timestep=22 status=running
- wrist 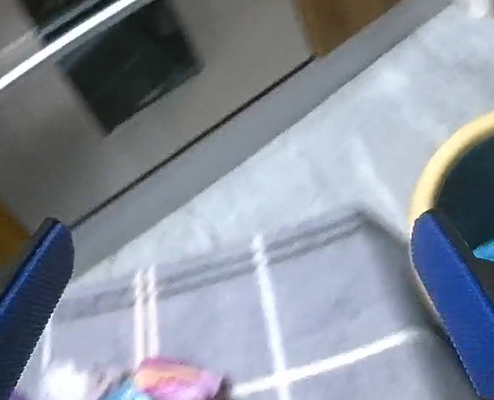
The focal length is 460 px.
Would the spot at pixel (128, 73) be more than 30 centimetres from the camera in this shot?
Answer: Yes
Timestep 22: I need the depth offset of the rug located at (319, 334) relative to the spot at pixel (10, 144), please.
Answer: -24.5 centimetres
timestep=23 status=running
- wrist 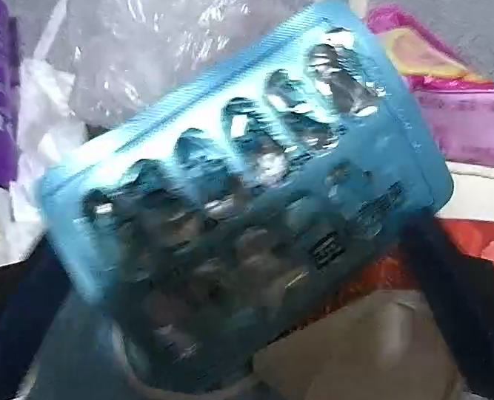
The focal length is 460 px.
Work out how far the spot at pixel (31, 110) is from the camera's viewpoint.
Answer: 14.7 centimetres
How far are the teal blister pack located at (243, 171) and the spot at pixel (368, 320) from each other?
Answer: 5.4 centimetres
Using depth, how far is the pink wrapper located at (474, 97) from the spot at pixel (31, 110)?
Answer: 14.5 centimetres
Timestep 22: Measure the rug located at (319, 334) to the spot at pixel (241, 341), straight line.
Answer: 6.8 centimetres
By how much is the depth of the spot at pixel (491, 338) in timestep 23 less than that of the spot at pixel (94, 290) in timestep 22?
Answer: 40.9 centimetres
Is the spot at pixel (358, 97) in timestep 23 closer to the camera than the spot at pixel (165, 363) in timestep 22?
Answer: Yes
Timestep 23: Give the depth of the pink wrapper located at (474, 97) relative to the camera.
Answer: 11.7 centimetres
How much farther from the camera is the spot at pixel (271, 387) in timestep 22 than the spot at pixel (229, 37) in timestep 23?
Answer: 22.8 centimetres
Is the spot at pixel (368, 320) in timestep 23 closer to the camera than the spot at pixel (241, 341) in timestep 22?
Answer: Yes
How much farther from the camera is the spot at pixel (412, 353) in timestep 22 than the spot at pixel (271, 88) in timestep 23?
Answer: 22.7 centimetres
